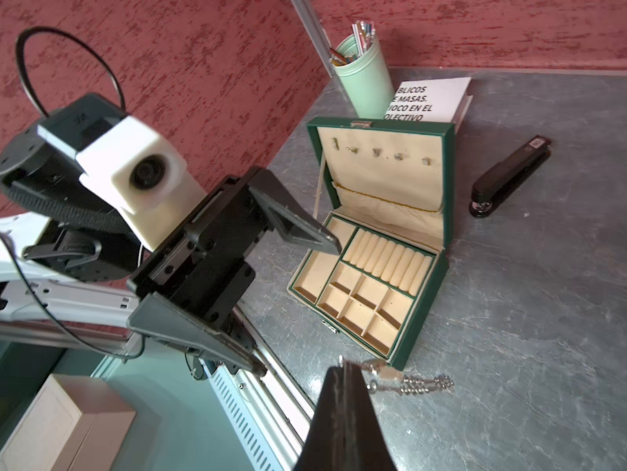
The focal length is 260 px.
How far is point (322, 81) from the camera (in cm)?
91.0
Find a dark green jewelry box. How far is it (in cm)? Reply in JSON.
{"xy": [370, 288], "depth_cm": 42.9}
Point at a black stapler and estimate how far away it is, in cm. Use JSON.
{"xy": [508, 174], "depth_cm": 40.7}
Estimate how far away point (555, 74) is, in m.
0.492
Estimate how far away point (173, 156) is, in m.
0.133
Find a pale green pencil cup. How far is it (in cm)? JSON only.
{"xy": [364, 75], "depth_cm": 56.2}
